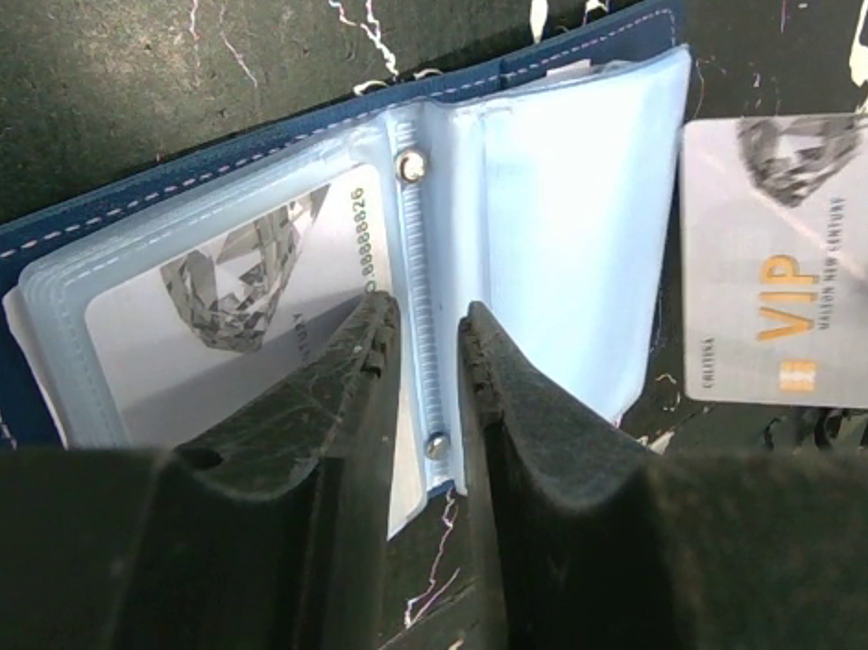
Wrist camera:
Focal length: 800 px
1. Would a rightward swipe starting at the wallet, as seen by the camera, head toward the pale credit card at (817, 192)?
yes
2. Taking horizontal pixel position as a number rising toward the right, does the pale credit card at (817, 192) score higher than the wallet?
yes
